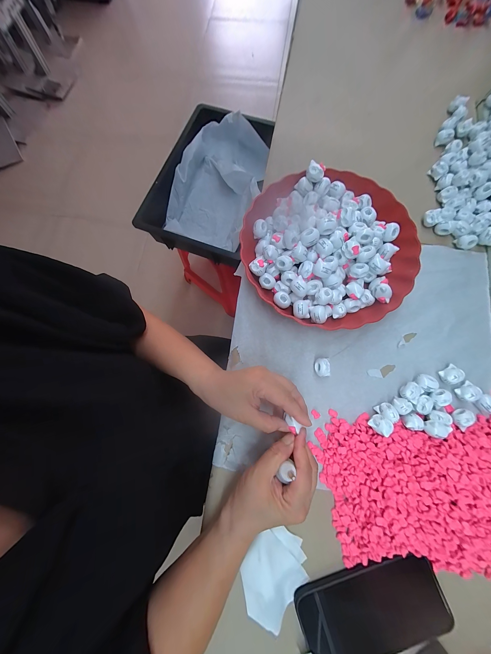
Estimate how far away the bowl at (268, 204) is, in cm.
30.8
